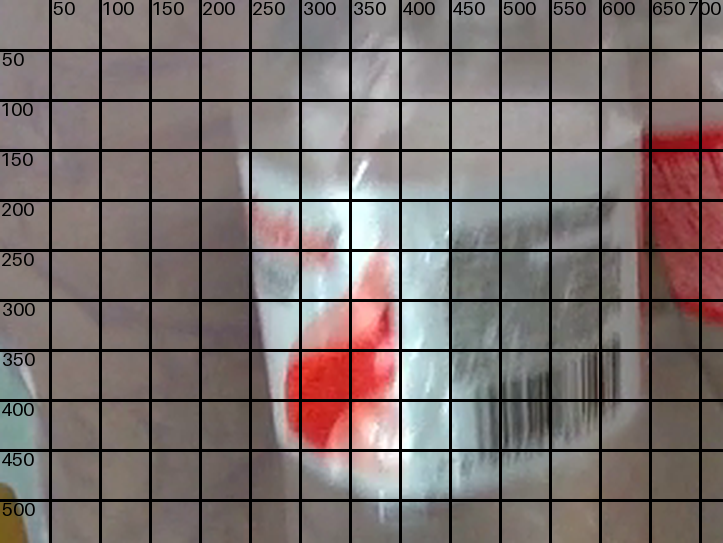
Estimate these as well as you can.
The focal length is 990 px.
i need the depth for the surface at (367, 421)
15.5 centimeters
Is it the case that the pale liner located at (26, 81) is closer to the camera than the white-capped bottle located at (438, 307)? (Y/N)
N
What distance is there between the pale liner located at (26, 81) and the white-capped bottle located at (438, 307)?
12.4 centimeters
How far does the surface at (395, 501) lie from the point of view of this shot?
15.7 centimeters
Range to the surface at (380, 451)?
15.6 centimeters
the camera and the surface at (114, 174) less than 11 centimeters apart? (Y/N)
N
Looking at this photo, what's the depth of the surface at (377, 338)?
15.1 centimeters
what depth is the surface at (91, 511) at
24.4 centimeters
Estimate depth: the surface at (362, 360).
15.3 centimeters
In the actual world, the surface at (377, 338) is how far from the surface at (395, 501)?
2.6 centimeters
